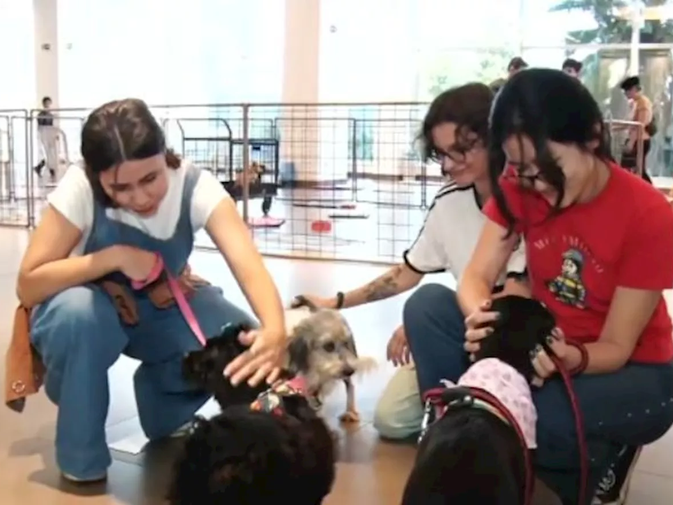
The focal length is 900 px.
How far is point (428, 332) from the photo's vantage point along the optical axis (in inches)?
77.2

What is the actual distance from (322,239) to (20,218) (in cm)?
275

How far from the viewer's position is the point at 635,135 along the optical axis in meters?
6.87

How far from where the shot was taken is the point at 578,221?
1642 mm

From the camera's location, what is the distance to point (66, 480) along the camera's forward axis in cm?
197

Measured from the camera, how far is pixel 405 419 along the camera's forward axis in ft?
7.44

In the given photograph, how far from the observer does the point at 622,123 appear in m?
5.77

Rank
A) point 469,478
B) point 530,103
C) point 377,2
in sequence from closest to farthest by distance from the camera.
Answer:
point 469,478
point 530,103
point 377,2

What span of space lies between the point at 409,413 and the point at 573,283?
73 centimetres

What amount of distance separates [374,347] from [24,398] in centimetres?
137

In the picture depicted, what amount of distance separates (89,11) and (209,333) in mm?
13176

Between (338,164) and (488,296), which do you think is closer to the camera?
(488,296)

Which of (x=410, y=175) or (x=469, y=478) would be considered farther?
(x=410, y=175)

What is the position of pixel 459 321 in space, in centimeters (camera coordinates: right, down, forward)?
(27, 15, 194)

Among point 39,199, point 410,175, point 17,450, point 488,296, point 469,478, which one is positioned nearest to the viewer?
point 469,478

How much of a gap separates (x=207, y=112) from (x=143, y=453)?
1084 centimetres

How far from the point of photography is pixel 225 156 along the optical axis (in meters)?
10.4

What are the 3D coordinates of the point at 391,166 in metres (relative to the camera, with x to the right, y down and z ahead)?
(0.71, -1.11, 11.55)

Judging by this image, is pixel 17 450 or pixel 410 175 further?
pixel 410 175

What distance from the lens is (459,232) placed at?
2155mm

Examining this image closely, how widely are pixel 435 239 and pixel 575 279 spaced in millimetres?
590

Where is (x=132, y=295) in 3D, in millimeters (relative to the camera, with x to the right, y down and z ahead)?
(-462, 97, 2041)

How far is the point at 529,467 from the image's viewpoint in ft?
4.61
